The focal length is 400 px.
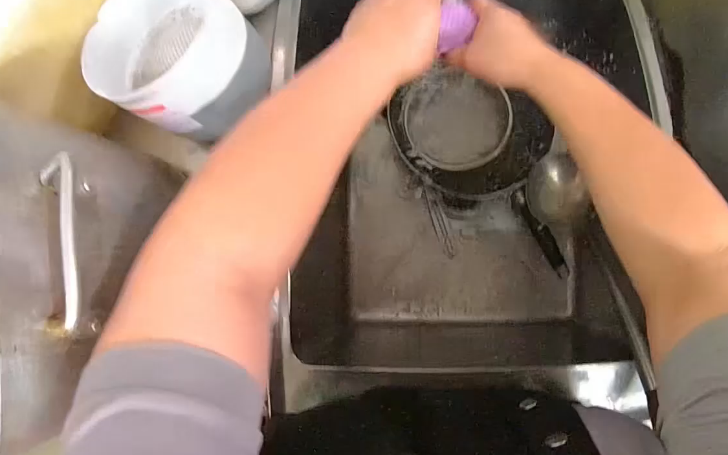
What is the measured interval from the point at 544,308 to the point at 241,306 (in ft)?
1.973

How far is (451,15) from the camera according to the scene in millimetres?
345

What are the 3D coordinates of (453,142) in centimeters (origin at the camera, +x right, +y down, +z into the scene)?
(13.9, -13.6, 60.9)

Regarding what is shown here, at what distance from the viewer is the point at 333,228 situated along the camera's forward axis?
70.7 cm

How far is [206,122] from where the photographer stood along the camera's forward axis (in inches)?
14.76

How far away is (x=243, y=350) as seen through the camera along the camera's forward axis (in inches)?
7.84

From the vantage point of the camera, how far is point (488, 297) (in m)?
0.671

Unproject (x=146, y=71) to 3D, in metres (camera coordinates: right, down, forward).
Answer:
(-0.227, -0.169, 0.349)

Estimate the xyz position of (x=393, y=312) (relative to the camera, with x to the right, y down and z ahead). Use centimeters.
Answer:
(5.0, 14.8, 68.1)

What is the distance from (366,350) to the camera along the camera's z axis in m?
0.675

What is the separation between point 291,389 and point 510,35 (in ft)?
1.392

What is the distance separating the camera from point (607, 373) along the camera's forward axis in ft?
1.202

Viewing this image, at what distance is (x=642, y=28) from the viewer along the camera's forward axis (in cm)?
37.8

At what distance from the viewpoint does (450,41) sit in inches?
13.94
